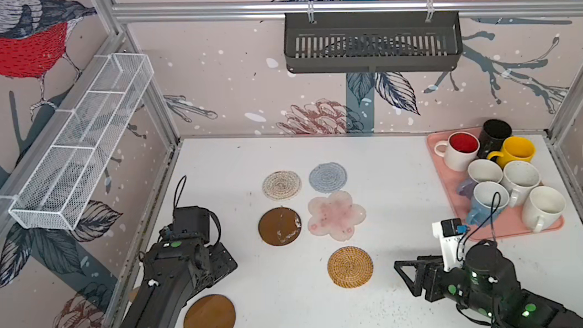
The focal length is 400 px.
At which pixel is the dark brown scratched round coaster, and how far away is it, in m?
(277, 226), 1.022 m
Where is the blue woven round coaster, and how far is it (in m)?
(321, 177), 1.124 m
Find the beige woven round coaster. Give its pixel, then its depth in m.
(282, 185), 1.111 m
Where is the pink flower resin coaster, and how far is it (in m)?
(335, 213), 1.056 m
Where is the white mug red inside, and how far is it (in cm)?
(459, 151), 108.9 cm
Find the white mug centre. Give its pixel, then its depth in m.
(520, 177), 1.041 m
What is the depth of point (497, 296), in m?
0.612
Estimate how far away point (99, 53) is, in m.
0.909
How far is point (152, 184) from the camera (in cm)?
117.7
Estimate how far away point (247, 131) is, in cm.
126.4
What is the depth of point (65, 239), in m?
0.814
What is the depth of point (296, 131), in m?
1.270
